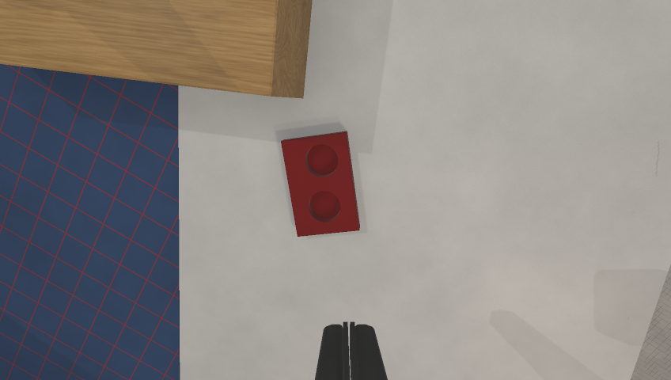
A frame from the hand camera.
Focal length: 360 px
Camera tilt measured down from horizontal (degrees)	75
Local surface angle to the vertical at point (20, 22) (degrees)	90
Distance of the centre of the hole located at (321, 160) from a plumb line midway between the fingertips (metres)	0.039
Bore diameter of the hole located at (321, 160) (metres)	0.021
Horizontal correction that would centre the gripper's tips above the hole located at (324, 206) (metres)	0.025
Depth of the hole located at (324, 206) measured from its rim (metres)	0.007
